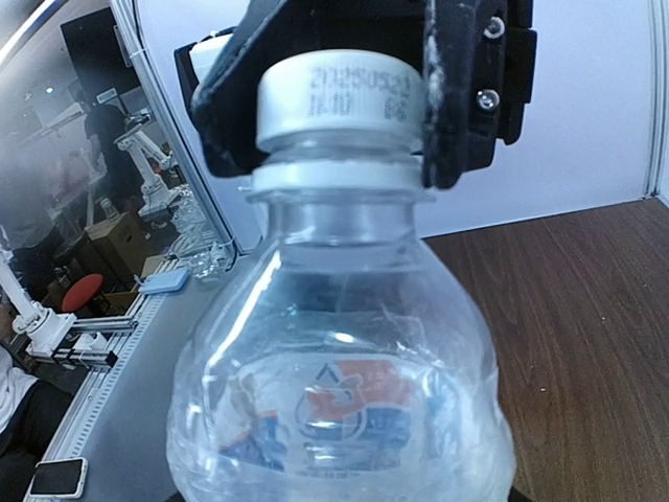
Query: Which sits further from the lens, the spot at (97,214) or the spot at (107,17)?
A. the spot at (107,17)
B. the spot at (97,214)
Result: B
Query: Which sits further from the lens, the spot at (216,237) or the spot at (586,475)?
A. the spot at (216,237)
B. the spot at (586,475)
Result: A
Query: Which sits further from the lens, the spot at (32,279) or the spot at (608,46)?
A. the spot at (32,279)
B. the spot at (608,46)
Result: A
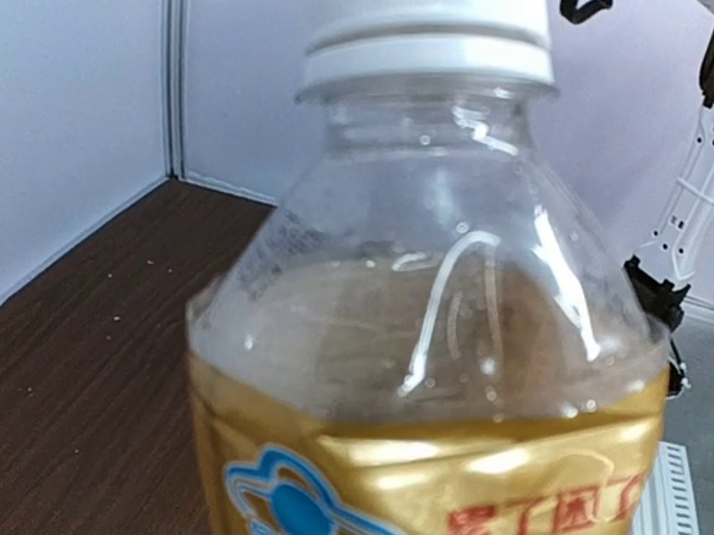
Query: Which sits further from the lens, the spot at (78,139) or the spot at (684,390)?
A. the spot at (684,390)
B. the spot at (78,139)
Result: B
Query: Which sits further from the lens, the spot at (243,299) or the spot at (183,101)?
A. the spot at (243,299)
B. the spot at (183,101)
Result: B
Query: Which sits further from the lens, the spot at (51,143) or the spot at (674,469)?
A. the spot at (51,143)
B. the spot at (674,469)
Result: A
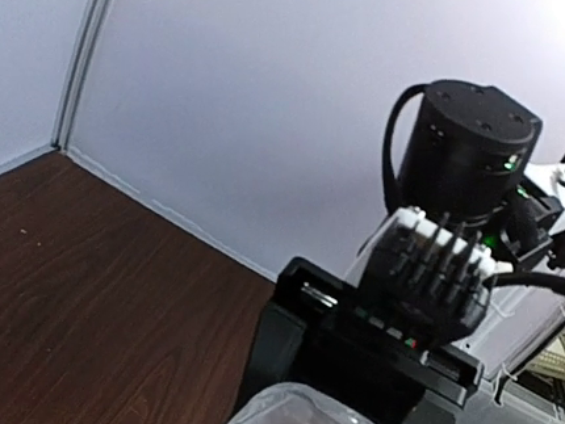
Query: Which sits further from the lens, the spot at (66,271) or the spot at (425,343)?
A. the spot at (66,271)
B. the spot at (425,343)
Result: A
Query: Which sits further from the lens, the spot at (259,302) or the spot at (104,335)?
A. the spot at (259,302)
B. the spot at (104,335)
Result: A
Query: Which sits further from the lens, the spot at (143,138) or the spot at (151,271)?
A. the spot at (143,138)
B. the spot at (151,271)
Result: A
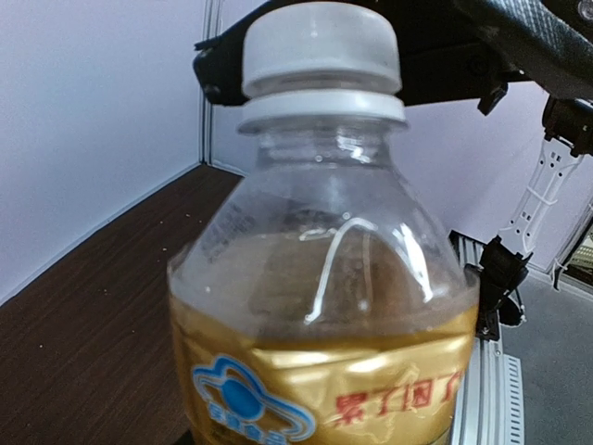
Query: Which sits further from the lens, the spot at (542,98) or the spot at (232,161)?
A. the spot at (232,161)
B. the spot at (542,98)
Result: A
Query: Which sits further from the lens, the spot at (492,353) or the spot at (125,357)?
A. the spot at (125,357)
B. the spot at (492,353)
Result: B
